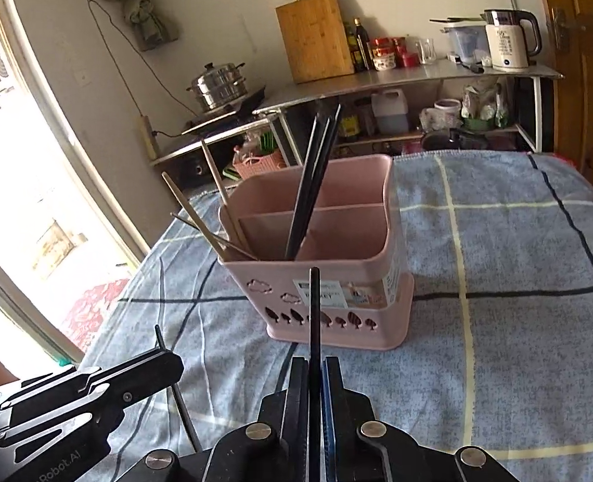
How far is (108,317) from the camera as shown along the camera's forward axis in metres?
0.478

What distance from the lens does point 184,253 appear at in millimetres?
540

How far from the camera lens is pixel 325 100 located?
142.3cm

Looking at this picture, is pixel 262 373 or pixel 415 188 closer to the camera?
pixel 262 373

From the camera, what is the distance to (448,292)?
289 millimetres

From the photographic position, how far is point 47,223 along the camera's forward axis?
3.164 m

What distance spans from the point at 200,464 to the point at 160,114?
1.809 metres

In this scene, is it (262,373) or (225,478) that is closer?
(225,478)

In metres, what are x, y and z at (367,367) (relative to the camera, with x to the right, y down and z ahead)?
(0.062, 0.109, 0.259)

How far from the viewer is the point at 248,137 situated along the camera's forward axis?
4.547ft

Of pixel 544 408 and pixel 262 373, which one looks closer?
pixel 544 408

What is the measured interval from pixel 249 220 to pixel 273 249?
0.035 metres

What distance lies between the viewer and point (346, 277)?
0.227 metres

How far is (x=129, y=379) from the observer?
132mm

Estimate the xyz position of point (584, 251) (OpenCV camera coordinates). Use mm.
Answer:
(317, -4, 248)

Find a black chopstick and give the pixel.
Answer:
(313,313)

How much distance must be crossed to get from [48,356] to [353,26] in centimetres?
201.2

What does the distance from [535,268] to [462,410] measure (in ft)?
0.569
